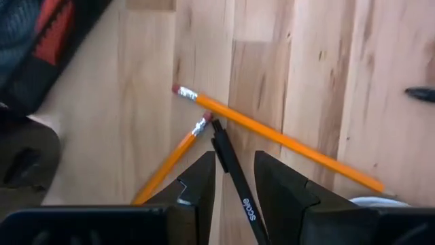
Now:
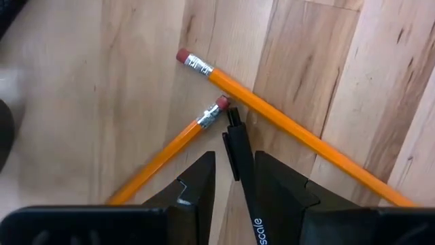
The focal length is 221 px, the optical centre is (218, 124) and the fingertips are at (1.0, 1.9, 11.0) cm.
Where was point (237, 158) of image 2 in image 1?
[223, 155]
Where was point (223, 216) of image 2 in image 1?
[220, 212]
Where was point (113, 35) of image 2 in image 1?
[126, 80]
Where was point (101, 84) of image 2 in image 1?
[120, 114]
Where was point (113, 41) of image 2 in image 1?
[126, 85]
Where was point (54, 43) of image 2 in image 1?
[85, 91]
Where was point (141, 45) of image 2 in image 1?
[146, 85]
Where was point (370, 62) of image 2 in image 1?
[305, 75]
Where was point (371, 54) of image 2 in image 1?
[304, 70]
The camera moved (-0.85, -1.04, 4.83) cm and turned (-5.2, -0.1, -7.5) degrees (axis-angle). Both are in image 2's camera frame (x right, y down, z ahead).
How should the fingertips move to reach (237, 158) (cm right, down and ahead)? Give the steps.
Same point in image 1: (223, 155)
Lens distortion: small
Without the rotation = (223, 155) rotated by (5.2, 0.1, 7.5) degrees = (221, 135)
Shift in y = 135 - 158 = -23 px
Pixels from centre = 135 - 124 = 11 px
Depth = (focal length × move down - pixels from centre × move ahead) / shift = (221 × (-1.04) - 11 × 4.83) / (-23) = (-229.84 - 53.13) / (-23) = -282.97 / (-23) = 12.3 cm
Right of the camera = (x - centre x) × depth / focal length = (237 - 218) × 12.3 / 221 = 1.1 cm
Down from the camera = (y - centre y) × depth / focal length = (158 - 124) × 12.3 / 221 = 1.9 cm
From the fingertips = (right, down, depth) - fingertips = (1.1, 1.9, 12.3) - (1.0, 1.9, 11.0) = (0.1, 0.0, 1.3) cm
Would the fingertips close on that exact spot? maybe
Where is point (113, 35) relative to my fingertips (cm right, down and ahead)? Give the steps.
Same point in image 1: (126, 80)
Lens distortion: small
Without the rotation = (126, 80) rotated by (5.2, 0.1, 7.5) degrees = (132, 47)
Shift in x = 132 - 113 = 19 px
Pixels from centre = 132 - 218 = -86 px
Depth = (focal length × move right - pixels from centre × move ahead) / shift = (221 × (-0.85) - (-86) × 4.83) / 19 = (-187.85 - (-415.38)) / 19 = 227.53 / 19 = 12.0 cm
Right of the camera = (x - centre x) × depth / focal length = (113 - 218) × 12.0 / 221 = -5.7 cm
Down from the camera = (y - centre y) × depth / focal length = (35 - 124) × 12.0 / 221 = -4.8 cm
From the fingertips = (right, down, depth) - fingertips = (-5.7, -4.8, 12.0) - (1.0, 1.9, 11.0) = (-6.7, -6.7, 1.0) cm
Would the fingertips close on that exact spot? no
